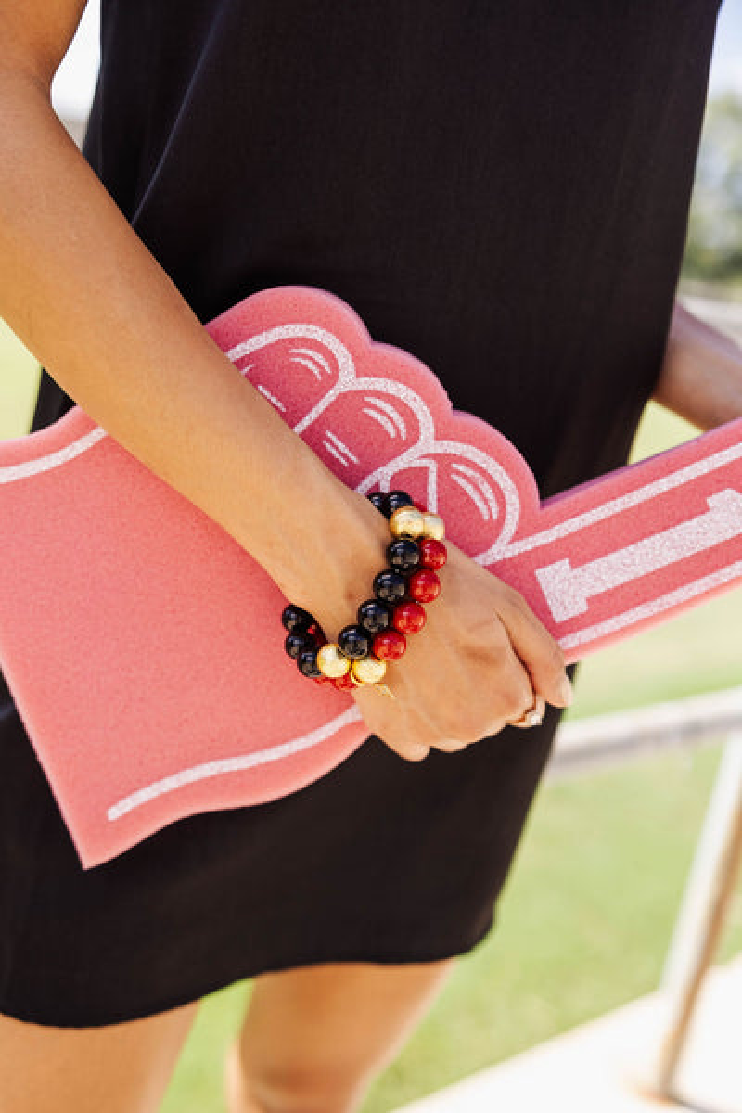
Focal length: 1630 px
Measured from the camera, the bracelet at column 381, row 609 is 598 millimeters away.
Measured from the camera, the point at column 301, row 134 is 657 millimeters away.
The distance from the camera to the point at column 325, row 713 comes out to 680 millimeters.
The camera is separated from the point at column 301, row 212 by 663 millimeters.
